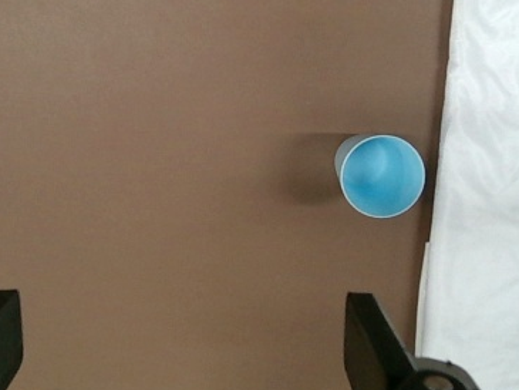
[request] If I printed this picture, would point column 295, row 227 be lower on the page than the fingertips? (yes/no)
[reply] No.
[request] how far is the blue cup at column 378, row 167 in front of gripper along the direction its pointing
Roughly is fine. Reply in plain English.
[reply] The forward offset of the blue cup at column 378, row 167 from the gripper's fingertips along the approach axis is 41 centimeters.
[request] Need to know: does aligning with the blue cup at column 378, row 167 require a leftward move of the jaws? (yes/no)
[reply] No
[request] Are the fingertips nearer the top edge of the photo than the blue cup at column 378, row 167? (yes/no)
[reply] No.
